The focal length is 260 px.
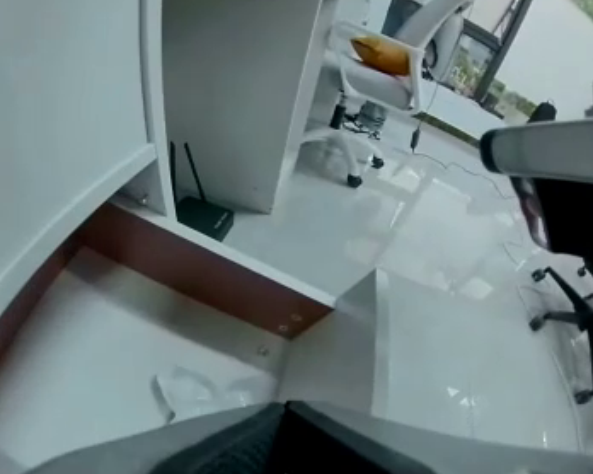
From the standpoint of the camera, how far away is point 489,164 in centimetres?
11.6

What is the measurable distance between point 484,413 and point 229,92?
1.102 m

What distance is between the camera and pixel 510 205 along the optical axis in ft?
5.539

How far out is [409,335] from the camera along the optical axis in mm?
659

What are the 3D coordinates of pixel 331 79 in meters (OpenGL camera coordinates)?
(0.121, 0.549, -0.845)

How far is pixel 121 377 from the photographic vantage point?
0.190 m

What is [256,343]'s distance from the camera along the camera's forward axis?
0.877 feet

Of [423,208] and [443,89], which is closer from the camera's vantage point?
[423,208]

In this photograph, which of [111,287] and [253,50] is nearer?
[111,287]

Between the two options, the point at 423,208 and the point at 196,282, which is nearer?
the point at 196,282

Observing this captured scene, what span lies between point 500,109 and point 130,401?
389.3 centimetres

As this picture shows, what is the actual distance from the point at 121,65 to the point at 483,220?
1.667 m

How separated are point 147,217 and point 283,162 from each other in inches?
23.31

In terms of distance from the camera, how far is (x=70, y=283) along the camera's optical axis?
21.9 cm

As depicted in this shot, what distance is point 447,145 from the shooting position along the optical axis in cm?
215.5

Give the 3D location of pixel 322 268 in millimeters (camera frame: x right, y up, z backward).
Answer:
(80, -93, -765)

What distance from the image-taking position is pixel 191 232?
0.694 feet

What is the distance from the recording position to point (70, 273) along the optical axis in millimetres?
225

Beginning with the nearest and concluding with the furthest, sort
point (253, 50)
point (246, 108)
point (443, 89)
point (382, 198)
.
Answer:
point (253, 50)
point (246, 108)
point (382, 198)
point (443, 89)

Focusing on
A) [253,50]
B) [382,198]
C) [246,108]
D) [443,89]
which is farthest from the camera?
[443,89]

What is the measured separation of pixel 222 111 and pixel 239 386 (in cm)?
64.7

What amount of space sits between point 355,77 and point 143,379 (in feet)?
3.293

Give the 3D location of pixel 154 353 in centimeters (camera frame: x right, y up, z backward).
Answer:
(-14.3, -11.3, -21.8)
